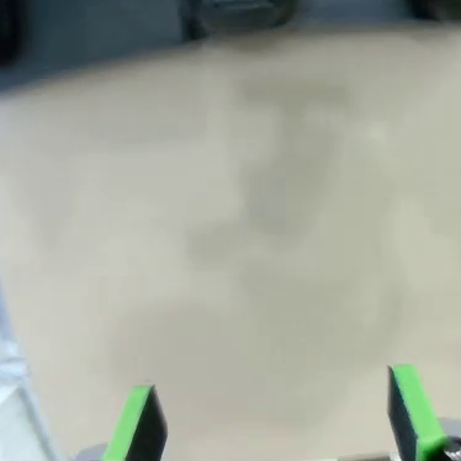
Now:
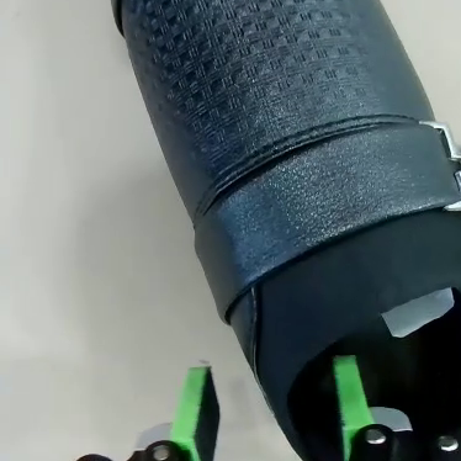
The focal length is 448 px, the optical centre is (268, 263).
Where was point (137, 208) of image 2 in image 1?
out of view
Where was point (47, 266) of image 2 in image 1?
out of view
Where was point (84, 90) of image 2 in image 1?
out of view
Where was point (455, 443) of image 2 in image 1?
on the gripper
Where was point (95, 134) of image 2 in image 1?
out of view
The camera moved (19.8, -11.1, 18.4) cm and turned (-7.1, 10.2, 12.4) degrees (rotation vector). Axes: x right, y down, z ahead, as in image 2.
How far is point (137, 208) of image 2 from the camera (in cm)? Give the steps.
In image 1: out of view, so can't triangulate
Depth by eye ≈ 17.4 cm
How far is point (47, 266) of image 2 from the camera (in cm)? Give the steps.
In image 1: out of view, so can't triangulate
Depth by eye ≈ 17.6 cm
